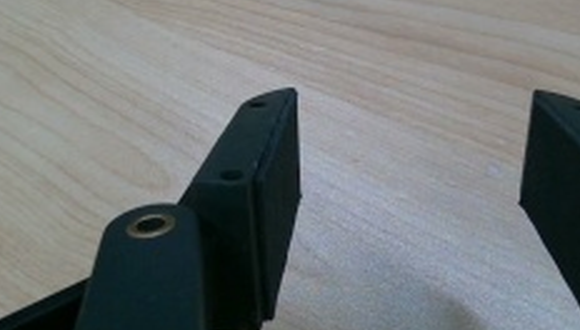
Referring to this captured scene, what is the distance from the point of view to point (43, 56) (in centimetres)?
17.8

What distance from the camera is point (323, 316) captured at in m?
0.125

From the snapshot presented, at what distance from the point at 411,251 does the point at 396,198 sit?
0.015m

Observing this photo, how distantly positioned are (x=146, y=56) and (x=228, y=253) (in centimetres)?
11.4

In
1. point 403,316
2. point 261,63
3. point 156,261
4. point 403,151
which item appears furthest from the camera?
point 261,63

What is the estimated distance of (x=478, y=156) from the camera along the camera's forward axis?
14.5cm

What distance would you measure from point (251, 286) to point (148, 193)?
75 millimetres

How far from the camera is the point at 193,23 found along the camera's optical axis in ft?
0.598

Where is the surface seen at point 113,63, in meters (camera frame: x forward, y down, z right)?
(0.174, -0.031, -0.053)

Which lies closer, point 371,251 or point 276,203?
point 276,203

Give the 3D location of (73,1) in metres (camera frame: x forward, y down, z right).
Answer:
(0.192, -0.056, -0.073)

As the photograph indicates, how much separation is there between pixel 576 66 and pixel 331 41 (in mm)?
80

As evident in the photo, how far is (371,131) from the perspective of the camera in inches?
6.01

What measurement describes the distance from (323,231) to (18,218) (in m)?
0.075

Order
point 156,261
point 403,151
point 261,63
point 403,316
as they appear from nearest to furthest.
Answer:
point 156,261
point 403,316
point 403,151
point 261,63

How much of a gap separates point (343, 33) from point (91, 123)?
80 millimetres

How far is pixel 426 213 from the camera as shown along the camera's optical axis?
13.7 cm

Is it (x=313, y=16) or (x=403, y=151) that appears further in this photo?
(x=313, y=16)

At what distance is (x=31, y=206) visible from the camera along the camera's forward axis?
5.81 inches

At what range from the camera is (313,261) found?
13.2 cm

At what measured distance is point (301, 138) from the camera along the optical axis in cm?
15.3

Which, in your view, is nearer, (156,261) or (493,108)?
(156,261)

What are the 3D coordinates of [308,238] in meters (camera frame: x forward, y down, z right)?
(0.136, 0.018, 0.005)
